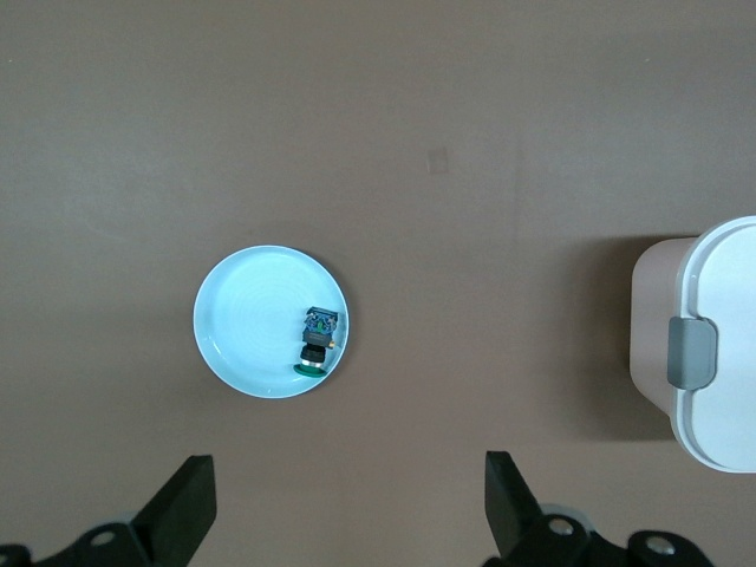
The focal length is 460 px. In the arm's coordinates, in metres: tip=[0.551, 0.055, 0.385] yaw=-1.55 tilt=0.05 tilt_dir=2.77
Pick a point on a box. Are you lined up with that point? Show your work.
Box: pixel (709, 354)
Spot straight below the gripper: (379, 297)
Gap right in the picture ≈ 0.293 m
Gap up in the picture ≈ -0.034 m
Picture right, in the arm's axes = (cos(yaw), sin(yaw)) = (cos(-1.55), sin(-1.55)) = (0.021, -1.000)
Picture up, in the arm's axes = (-sin(yaw), cos(yaw)) = (1.000, 0.021)
Move = gap right * picture right + gap up * picture up = 0.293 * (0.021, -1.000) + (-0.034) * (1.000, 0.021) = (-0.028, -0.294) m
New position = tip + move = (0.551, 0.055) + (-0.028, -0.294) = (0.523, -0.239) m
Length of the move = sqrt((-0.028)^2 + (-0.294)^2) = 0.295 m
Lined up (within 0.02 m)? 0.295 >= 0.02, so no
